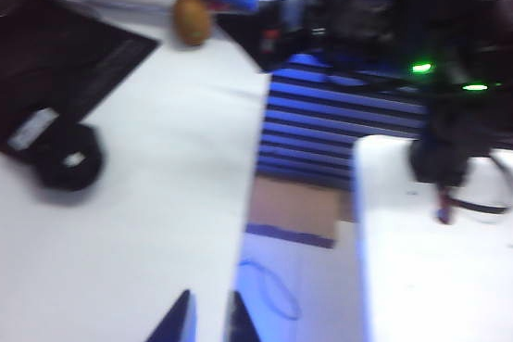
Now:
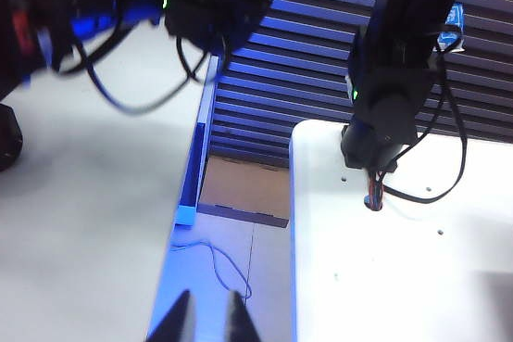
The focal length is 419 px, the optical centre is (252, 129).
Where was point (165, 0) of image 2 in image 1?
moved
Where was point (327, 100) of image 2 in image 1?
[373, 118]
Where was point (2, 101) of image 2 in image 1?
[81, 122]
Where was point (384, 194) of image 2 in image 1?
[453, 208]
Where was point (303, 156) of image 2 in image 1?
[368, 171]
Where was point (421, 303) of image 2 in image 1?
[500, 319]
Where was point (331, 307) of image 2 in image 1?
[409, 321]
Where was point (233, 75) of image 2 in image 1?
[278, 95]
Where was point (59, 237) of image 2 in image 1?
[141, 249]
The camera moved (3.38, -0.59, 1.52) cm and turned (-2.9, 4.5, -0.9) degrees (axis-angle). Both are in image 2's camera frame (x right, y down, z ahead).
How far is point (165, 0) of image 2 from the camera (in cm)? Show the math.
Same point in image 1: it moved, so can't triangulate
Estimated depth ≈ 32.4 cm
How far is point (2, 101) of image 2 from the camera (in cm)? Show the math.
Same point in image 1: (81, 122)
Lens distortion: small
Without the rotation = (81, 122) rotated by (2.9, -4.5, 0.9) degrees = (41, 97)
Parallax in x = 41 - 2 = 39 px
Pixels from centre = 41 - 252 = -211 px
Depth = (focal length * move right - pixels from centre * move ahead) / parallax = (419 * 3.38 - (-211) * 1.52) / 39 = (1416.22 - (-320.72)) / 39 = 1736.94 / 39 = 44.5 cm
